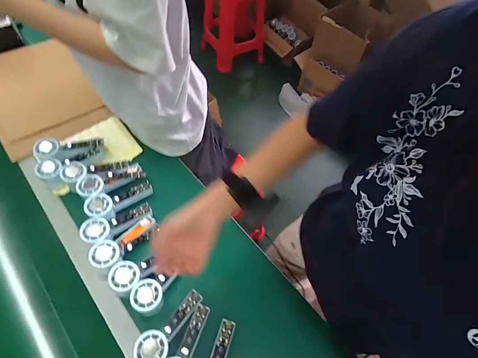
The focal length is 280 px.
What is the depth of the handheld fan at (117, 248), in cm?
60.4
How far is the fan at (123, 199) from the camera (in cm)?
66.1
